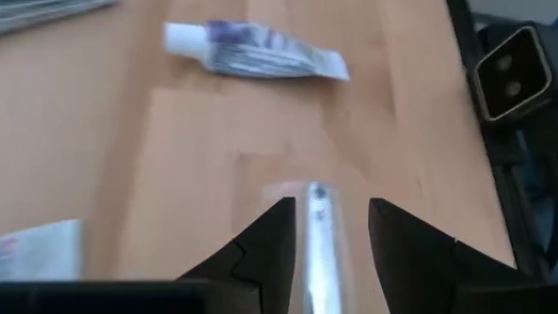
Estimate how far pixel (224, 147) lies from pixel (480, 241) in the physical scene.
Estimated: 5.7in.
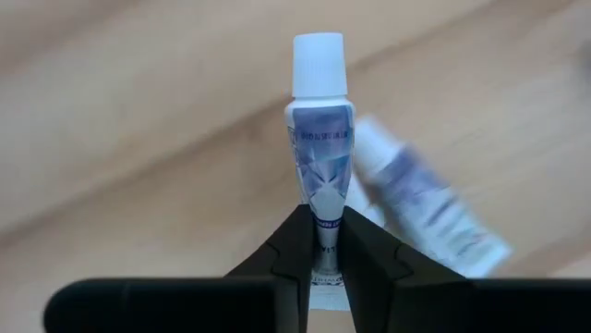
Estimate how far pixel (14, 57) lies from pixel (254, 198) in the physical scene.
Estimated: 4.9in.
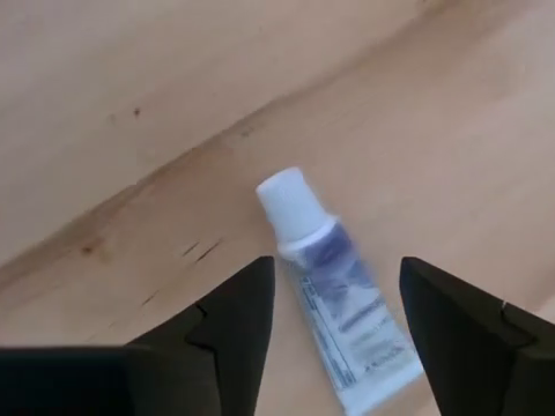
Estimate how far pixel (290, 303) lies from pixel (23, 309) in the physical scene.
Estimated: 3.3in.
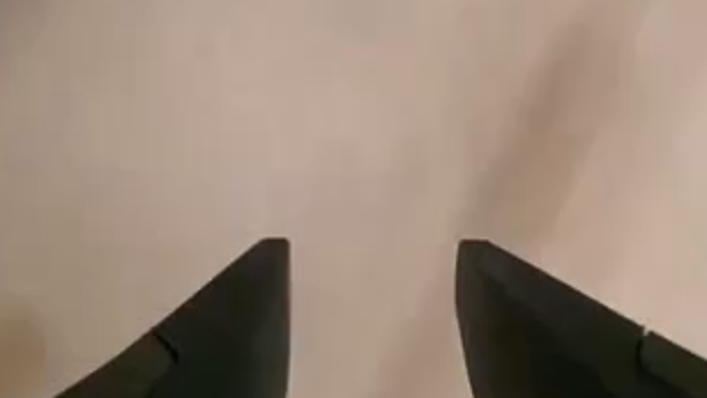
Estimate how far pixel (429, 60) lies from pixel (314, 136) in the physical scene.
Estimated: 1.5in.
